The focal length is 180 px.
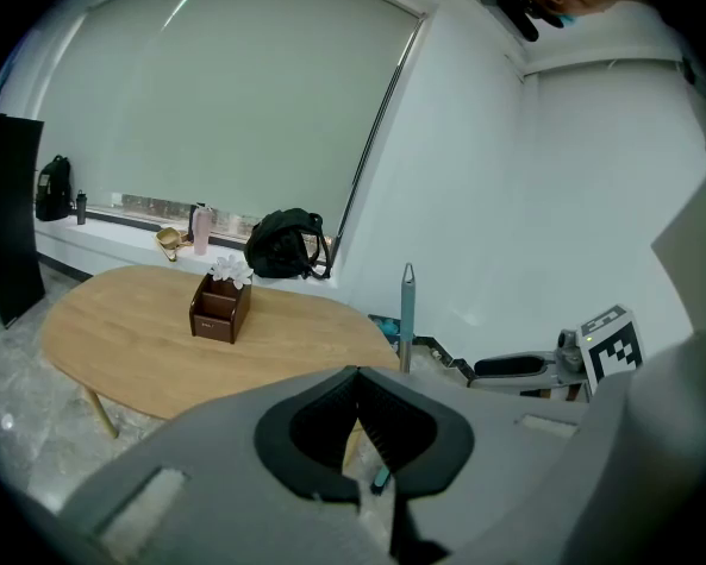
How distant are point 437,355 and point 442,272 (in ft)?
2.185

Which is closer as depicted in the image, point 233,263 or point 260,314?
point 233,263

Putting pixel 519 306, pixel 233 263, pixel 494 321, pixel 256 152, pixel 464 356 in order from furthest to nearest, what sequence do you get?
pixel 464 356
pixel 494 321
pixel 519 306
pixel 256 152
pixel 233 263

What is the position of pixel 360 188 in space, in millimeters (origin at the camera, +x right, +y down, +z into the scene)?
(41, -545, 969)

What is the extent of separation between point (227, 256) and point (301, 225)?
19.40 inches

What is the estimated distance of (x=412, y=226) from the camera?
3.148 ft

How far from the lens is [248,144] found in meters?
0.743

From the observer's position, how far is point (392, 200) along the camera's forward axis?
87.2 centimetres

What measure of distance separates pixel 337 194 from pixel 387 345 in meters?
0.886

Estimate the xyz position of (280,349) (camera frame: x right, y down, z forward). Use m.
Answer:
(-0.170, 0.156, 0.391)

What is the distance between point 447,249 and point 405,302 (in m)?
1.026

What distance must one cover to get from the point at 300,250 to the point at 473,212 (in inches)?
44.14

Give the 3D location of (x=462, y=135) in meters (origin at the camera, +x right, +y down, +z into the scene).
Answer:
(0.658, -0.891, 0.797)

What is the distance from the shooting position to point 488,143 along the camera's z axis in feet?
2.789

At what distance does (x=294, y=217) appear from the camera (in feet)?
2.640

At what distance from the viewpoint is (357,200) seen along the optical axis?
37.84 inches

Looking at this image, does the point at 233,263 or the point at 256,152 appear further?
the point at 256,152

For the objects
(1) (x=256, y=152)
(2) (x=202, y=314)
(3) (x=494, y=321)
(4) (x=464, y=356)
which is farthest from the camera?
(4) (x=464, y=356)

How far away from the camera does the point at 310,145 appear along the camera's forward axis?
33.22 inches

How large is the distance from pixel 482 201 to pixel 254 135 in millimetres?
1466

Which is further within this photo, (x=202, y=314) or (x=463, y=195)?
(x=463, y=195)

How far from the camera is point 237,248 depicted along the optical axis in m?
1.015

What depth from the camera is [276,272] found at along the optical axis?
845mm
